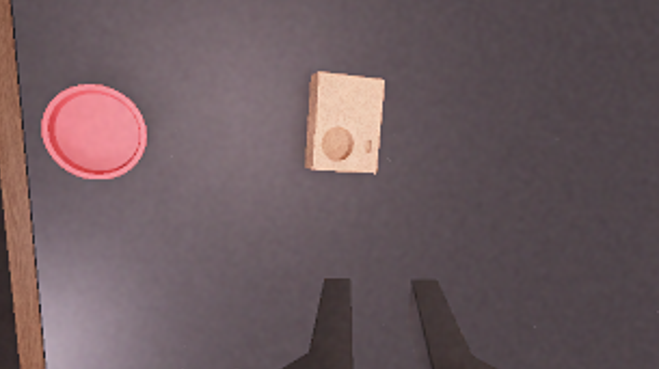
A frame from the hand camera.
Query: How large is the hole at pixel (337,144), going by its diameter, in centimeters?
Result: 3.1
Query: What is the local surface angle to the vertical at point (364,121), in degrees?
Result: 90
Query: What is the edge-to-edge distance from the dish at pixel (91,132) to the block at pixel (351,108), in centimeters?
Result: 13.8
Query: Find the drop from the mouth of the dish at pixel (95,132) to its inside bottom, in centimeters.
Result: 1.0
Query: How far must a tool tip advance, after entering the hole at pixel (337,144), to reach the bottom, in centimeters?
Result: 1.6
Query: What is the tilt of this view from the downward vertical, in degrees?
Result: 18
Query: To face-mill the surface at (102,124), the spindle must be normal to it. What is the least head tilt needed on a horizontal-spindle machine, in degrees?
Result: 90
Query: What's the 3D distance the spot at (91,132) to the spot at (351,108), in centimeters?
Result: 21.7
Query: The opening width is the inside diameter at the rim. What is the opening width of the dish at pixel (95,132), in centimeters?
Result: 6.7
